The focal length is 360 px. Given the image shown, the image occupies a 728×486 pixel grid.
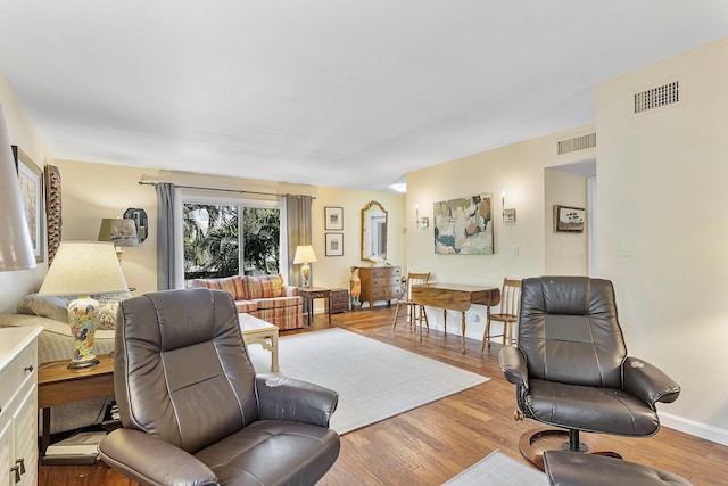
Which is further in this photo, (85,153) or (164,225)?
(164,225)

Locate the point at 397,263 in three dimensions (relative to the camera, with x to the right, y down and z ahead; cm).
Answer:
(73, 44, 773)

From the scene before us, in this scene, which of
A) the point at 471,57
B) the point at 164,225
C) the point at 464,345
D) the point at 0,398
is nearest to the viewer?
the point at 0,398

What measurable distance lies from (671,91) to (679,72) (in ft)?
0.39

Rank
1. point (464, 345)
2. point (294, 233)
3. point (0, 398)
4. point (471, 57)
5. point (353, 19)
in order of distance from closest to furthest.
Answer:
point (0, 398)
point (353, 19)
point (471, 57)
point (464, 345)
point (294, 233)

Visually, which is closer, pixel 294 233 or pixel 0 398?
pixel 0 398

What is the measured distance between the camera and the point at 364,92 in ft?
8.97

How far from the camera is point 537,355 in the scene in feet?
7.50

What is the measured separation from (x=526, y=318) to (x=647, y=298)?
34.5 inches

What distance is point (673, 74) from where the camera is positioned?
2367 millimetres

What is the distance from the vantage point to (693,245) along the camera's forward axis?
7.50ft

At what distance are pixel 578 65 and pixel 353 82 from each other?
4.99 ft

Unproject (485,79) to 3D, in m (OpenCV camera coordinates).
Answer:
(0.86, -1.16, 2.53)

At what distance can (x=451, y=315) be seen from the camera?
4977 mm

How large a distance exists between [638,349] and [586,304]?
0.61 meters

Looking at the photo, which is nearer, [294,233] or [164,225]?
[164,225]

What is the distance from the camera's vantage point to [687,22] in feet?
6.44

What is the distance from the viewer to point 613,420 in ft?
5.61

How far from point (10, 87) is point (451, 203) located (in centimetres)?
446

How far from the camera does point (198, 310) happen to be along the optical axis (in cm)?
179

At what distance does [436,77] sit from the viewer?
2506 millimetres

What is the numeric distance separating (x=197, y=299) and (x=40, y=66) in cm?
191

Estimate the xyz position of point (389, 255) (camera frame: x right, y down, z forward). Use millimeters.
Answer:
(544, 266, 7594)
